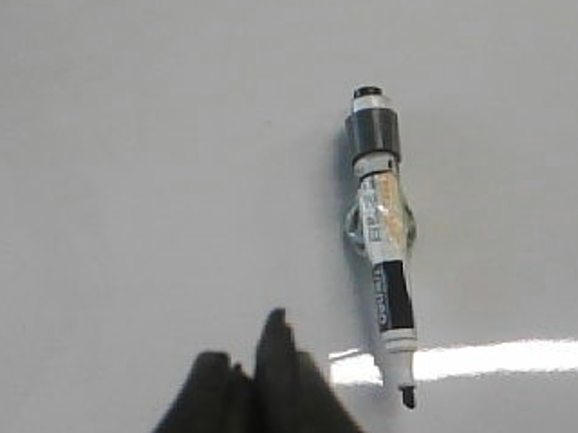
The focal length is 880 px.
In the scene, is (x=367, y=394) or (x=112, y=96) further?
(x=112, y=96)

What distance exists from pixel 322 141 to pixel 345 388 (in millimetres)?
112

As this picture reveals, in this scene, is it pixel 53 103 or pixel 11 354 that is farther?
pixel 53 103

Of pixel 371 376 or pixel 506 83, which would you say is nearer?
pixel 371 376

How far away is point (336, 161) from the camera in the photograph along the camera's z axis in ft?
1.33

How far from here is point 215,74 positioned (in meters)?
0.41

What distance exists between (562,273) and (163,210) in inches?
7.04

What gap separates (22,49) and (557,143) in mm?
253

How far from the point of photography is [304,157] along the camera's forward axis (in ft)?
1.33

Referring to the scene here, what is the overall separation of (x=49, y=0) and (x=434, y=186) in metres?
0.20

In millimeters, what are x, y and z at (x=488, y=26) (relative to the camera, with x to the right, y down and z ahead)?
(94, -90, 422)

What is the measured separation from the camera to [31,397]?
1.241ft

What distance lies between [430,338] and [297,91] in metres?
0.13

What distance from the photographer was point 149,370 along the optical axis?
38.2 cm

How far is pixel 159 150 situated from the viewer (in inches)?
15.99

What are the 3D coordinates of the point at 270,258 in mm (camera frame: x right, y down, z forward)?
(-9, 19, 395)

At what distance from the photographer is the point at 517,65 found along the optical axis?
0.42m

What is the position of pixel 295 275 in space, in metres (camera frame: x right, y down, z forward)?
(0.003, 0.026, 0.393)

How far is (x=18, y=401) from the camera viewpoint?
0.38 metres

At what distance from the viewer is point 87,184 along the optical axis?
40.2 centimetres

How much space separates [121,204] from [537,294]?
0.618ft
